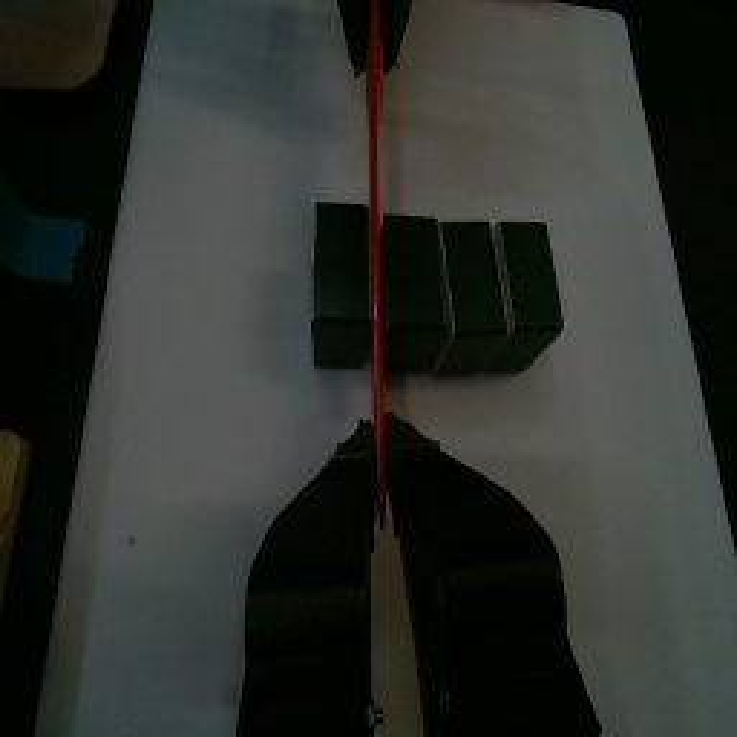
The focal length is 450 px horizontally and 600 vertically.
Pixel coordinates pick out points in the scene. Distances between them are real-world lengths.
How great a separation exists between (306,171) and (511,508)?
140 mm

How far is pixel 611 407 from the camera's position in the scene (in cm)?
17.2

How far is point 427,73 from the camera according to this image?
0.689 ft

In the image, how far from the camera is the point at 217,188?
0.586 feet

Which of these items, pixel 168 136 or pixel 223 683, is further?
pixel 168 136

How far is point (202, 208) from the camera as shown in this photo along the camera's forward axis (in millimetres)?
176

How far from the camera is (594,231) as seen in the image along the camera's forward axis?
0.196m

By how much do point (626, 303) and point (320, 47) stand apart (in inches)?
6.33

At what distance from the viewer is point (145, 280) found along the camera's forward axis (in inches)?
6.46

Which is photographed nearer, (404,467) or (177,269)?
(404,467)

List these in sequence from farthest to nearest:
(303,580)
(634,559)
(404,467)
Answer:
(634,559) > (404,467) > (303,580)

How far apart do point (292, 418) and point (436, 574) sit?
0.293ft

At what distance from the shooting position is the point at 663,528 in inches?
6.31

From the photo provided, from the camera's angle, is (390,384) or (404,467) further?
(390,384)

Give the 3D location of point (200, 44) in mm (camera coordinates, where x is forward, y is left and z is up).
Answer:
(196, 76, 109)

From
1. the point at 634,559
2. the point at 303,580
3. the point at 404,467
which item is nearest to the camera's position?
the point at 303,580

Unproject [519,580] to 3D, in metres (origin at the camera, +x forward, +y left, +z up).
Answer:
(0.072, -0.024, -0.026)

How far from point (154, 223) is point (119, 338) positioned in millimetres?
38

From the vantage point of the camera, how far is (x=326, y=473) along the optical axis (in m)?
0.103

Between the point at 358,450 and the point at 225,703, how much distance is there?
0.235 feet

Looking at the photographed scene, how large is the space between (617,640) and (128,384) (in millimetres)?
179

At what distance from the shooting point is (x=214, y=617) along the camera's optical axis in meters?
0.136

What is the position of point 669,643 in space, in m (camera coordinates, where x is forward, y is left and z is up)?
(0.149, -0.101, -0.070)
